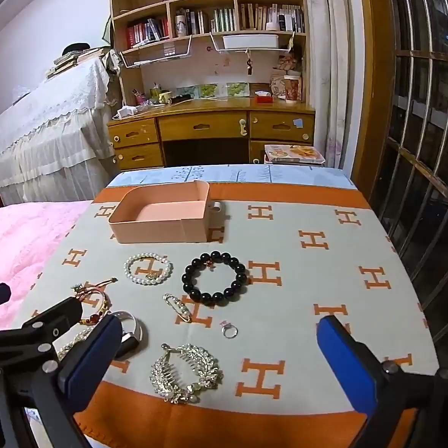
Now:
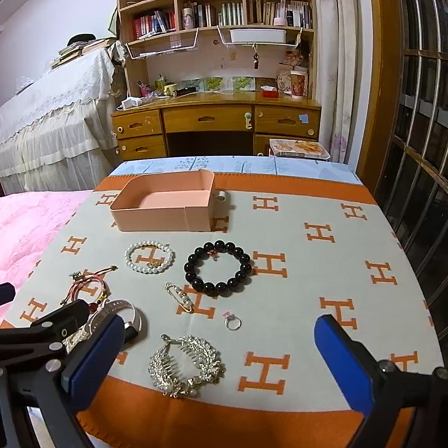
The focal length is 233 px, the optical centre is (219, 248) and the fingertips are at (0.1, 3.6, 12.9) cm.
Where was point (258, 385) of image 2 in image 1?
[254, 390]
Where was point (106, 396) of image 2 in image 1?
[110, 403]
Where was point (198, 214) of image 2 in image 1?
[194, 226]
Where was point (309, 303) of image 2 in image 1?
[303, 310]
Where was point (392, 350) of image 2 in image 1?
[385, 353]
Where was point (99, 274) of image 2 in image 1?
[100, 286]
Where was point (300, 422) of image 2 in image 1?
[298, 425]
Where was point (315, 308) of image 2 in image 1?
[309, 314]
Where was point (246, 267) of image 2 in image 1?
[241, 277]
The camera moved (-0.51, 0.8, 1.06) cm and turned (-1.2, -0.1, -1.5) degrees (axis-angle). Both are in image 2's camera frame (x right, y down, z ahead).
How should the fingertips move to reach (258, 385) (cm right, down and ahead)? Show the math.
Match in image 1: (254, 390)
Lens distortion: too large to triangulate
Depth ≈ 20.2 cm
Right of the camera ≈ 3.8 cm
Down from the camera ≈ 13.6 cm
From the fingertips = (right, down, depth) - fingertips = (3.8, 13.6, 20.2) - (0.1, 3.6, 12.9) = (3.7, 10.0, 7.3) cm
Between the fingers? no
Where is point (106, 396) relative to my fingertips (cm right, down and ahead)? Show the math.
Match in image 1: (110, 403)
Lens distortion: too large to triangulate
Depth ≈ 19.2 cm
Right of the camera ≈ -12.2 cm
Down from the camera ≈ 15.9 cm
From the fingertips = (right, down, depth) - fingertips = (-12.2, 15.9, 19.2) - (0.1, 3.6, 12.9) = (-12.3, 12.3, 6.3) cm
Between the fingers? no
